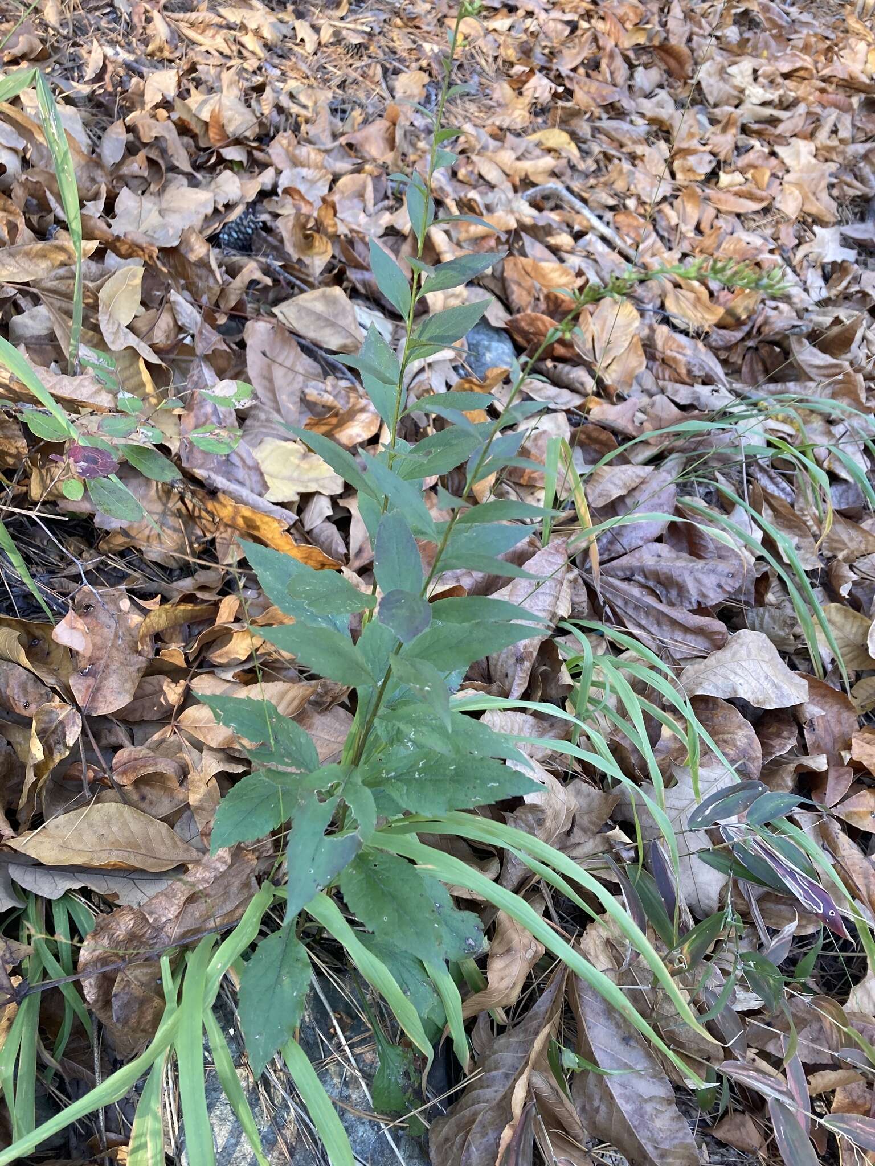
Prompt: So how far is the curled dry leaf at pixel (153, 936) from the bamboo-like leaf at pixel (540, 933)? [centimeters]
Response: Roughly 19.8 cm

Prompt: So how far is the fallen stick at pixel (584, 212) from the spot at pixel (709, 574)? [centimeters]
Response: Roughly 52.4 cm

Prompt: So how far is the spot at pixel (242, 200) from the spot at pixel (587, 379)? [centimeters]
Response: Roughly 34.6 cm

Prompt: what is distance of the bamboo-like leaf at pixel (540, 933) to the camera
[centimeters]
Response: Roughly 46.8 cm

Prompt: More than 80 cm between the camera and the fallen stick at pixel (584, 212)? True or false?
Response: True

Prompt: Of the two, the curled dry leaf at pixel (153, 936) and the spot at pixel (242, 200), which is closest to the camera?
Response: The curled dry leaf at pixel (153, 936)

